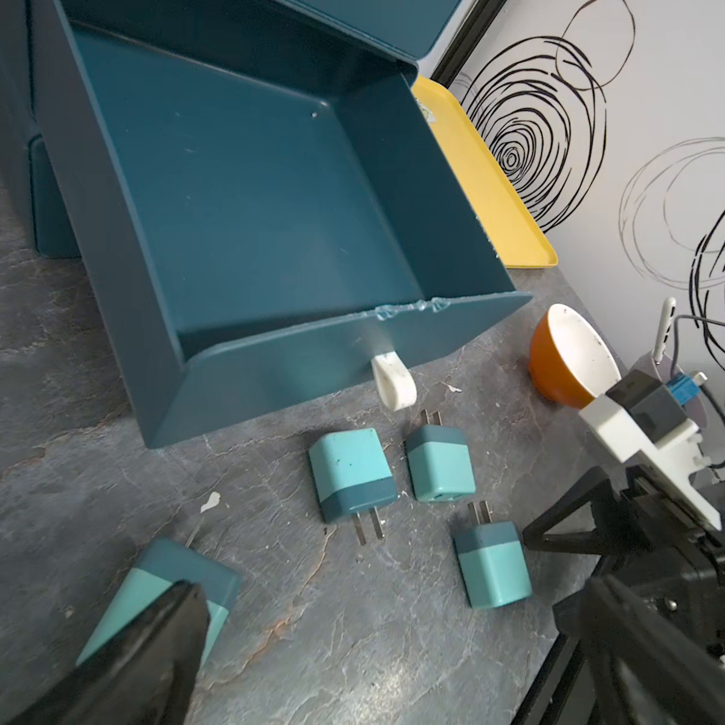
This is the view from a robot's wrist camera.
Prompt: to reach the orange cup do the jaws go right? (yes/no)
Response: Yes.

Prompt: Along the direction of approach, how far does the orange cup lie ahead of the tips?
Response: ~29 cm.

